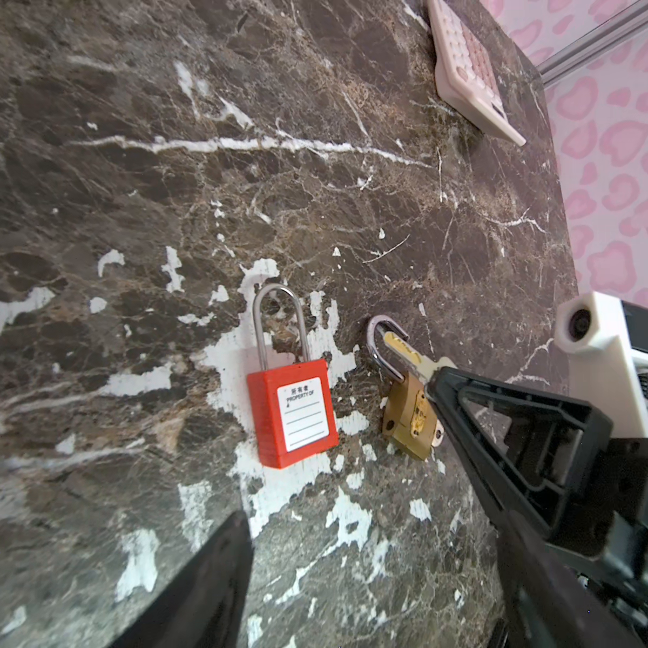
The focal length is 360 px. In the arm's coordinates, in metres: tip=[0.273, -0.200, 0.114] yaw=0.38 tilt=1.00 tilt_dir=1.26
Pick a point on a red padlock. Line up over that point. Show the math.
Red padlock: at (289, 392)
Spot straight below the gripper: (201, 484)
Gap right in the picture: about 0.032 m
Gap up in the picture: about 0.039 m
Picture right, in the arm's axes = (cos(yaw), sin(yaw)) = (cos(0.38), sin(0.38)) = (0.929, 0.371)
Picture up, in the arm's axes = (-sin(yaw), cos(yaw)) = (-0.371, 0.929)
Move = gap right * picture right + gap up * picture up = 0.032 * (0.929, 0.371) + 0.039 * (-0.371, 0.929) = (0.015, 0.048) m
Goal = tip + move = (0.273, -0.200) + (0.015, 0.048) = (0.288, -0.152) m
Length of the move = sqrt(0.015^2 + 0.048^2) = 0.050 m
Lined up before moving (within 0.02 m)? 0.050 >= 0.02, so no
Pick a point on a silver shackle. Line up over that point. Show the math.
Silver shackle: at (271, 287)
Spot straight below the gripper: (201, 484)
Gap right in the picture: about 0.023 m
Gap up in the picture: about 0.092 m
Picture right, in the arm's axes = (cos(yaw), sin(yaw)) = (cos(0.38), sin(0.38)) = (0.929, 0.371)
Picture up, in the arm's axes = (-sin(yaw), cos(yaw)) = (-0.371, 0.929)
Move = gap right * picture right + gap up * picture up = 0.023 * (0.929, 0.371) + 0.092 * (-0.371, 0.929) = (-0.013, 0.094) m
Goal = tip + move = (0.273, -0.200) + (-0.013, 0.094) = (0.260, -0.106) m
Length of the move = sqrt((-0.013)^2 + 0.094^2) = 0.095 m
Lined up before moving (within 0.02 m)? 0.095 >= 0.02, so no
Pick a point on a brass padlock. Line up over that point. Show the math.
Brass padlock: at (411, 426)
Spot straight below the gripper: (201, 484)
Gap right in the picture: about 0.131 m
Gap up in the picture: about 0.022 m
Picture right, in the arm's axes = (cos(yaw), sin(yaw)) = (cos(0.38), sin(0.38)) = (0.929, 0.371)
Picture up, in the arm's axes = (-sin(yaw), cos(yaw)) = (-0.371, 0.929)
Move = gap right * picture right + gap up * picture up = 0.131 * (0.929, 0.371) + 0.022 * (-0.371, 0.929) = (0.114, 0.069) m
Goal = tip + move = (0.273, -0.200) + (0.114, 0.069) = (0.387, -0.131) m
Length of the move = sqrt(0.114^2 + 0.069^2) = 0.133 m
Lined up before moving (within 0.02 m)? 0.133 >= 0.02, so no
